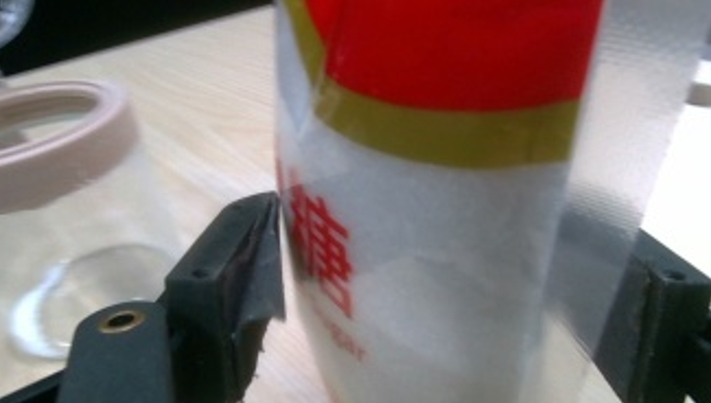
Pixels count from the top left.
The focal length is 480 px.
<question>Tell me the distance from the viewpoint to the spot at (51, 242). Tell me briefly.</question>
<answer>Maybe 6.8 inches.</answer>
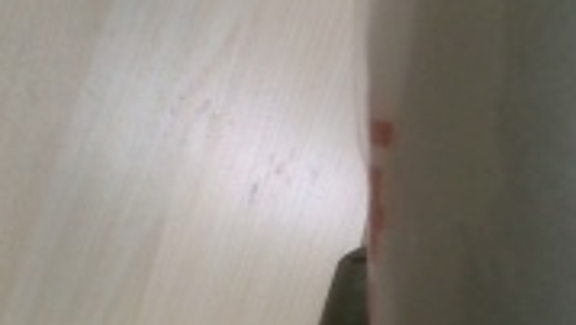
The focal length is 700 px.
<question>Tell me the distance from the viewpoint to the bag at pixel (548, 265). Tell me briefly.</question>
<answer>Maybe 2.2 inches.</answer>
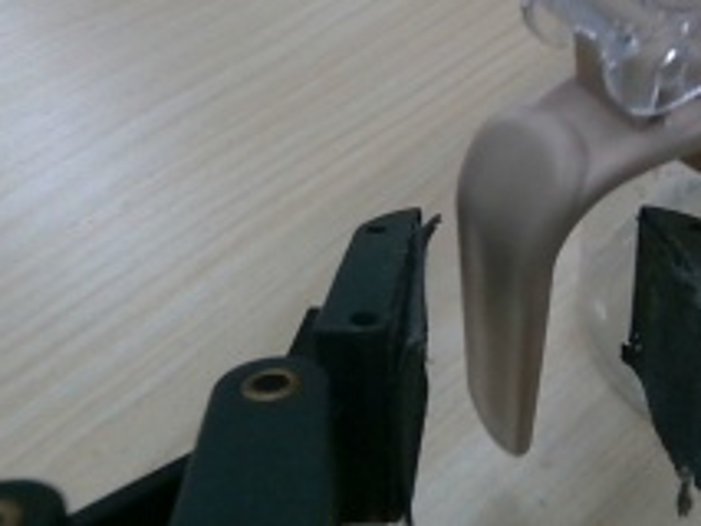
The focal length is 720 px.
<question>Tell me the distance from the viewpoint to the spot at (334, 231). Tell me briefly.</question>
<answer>Maybe 7.8 inches.</answer>
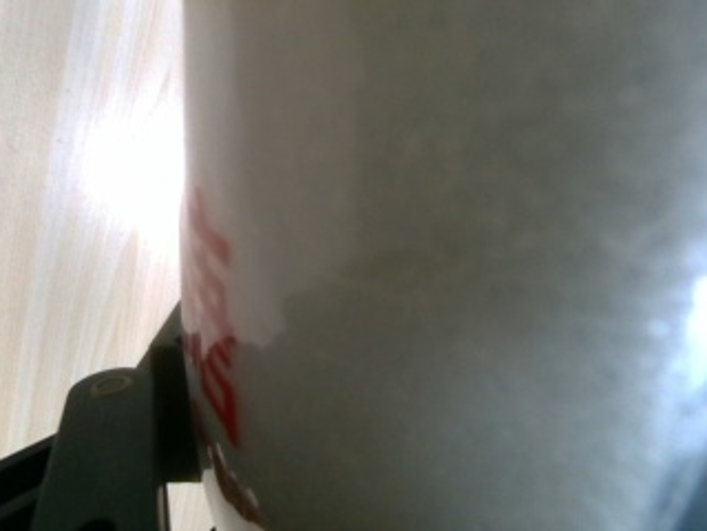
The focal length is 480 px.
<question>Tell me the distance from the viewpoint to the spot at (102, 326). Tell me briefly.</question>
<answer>Maybe 9.2 inches.</answer>
